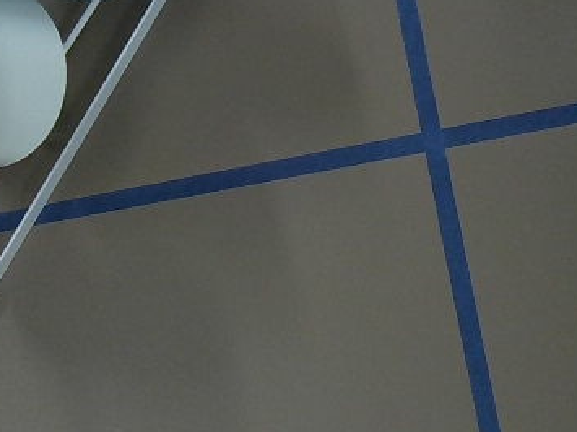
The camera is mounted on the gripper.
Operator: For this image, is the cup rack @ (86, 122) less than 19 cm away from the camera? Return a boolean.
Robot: False
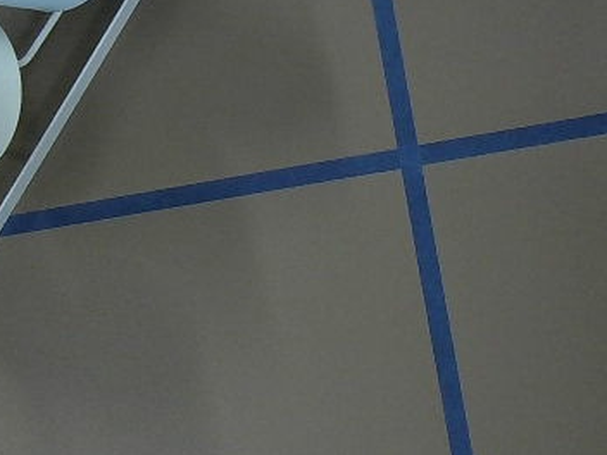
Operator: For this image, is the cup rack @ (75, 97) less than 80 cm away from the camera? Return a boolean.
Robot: True
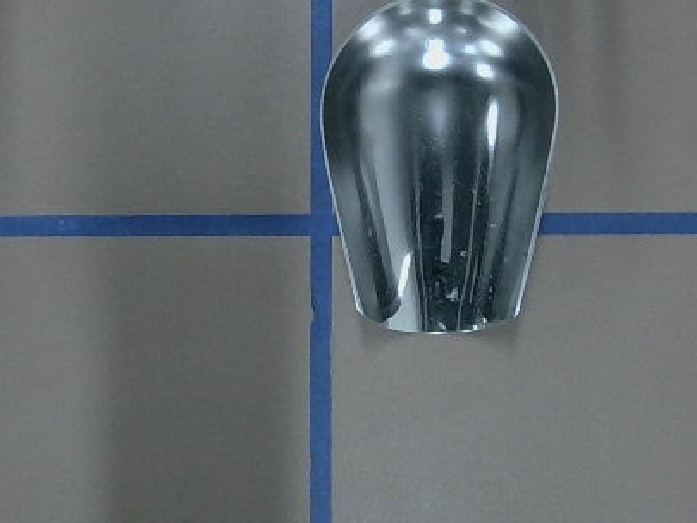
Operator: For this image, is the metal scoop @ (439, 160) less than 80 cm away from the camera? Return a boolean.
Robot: True
